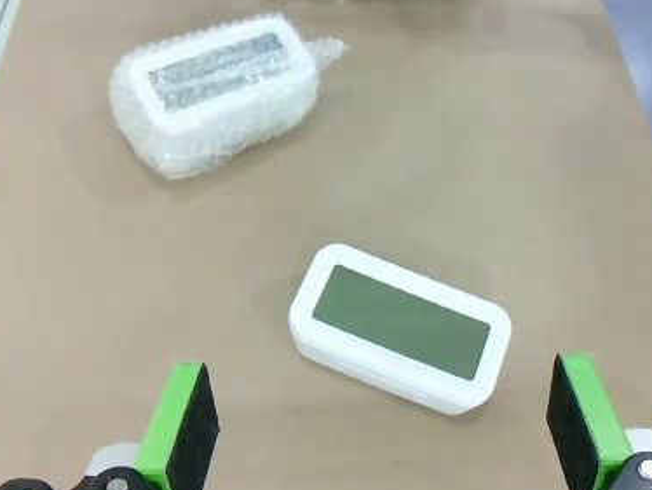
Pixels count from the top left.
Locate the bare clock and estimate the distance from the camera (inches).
401,326, 15.5 in
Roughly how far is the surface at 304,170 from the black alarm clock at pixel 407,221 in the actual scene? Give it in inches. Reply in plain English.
No black alarm clock in view, so I can't say.
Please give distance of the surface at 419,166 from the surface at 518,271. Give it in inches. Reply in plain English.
roughly 4.5 in
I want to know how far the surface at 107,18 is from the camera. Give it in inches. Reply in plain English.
21.7 in, roughly.
